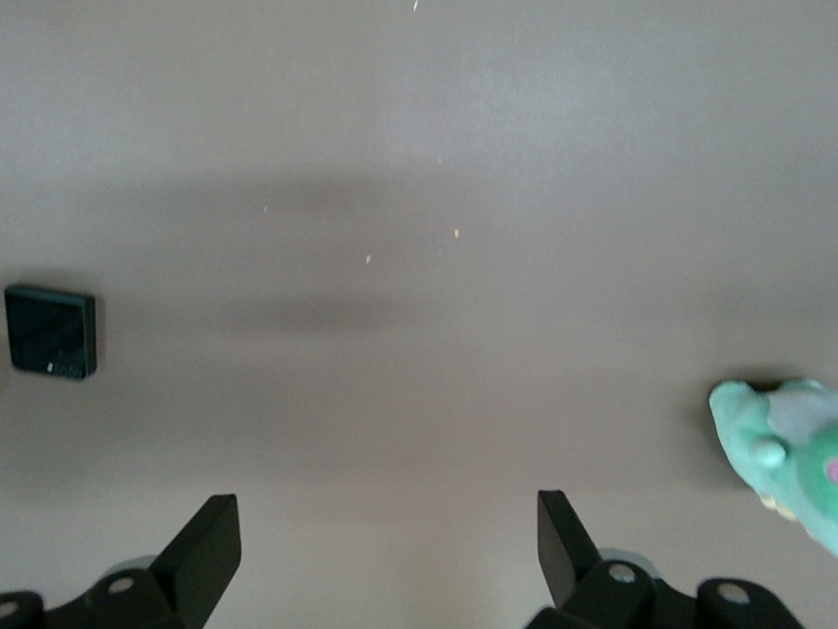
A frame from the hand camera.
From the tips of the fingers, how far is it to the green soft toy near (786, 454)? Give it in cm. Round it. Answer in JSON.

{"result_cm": 39}

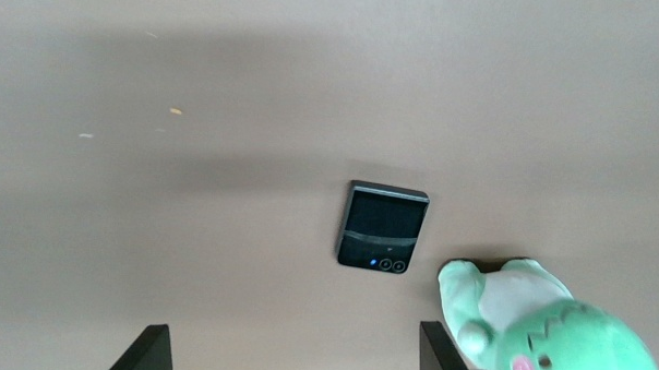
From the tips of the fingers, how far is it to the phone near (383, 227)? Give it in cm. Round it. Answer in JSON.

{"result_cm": 24}

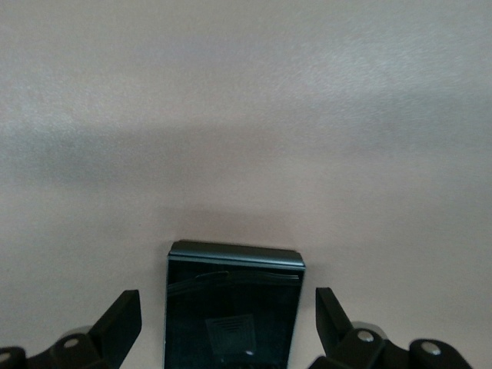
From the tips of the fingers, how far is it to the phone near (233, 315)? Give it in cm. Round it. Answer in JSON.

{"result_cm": 1}

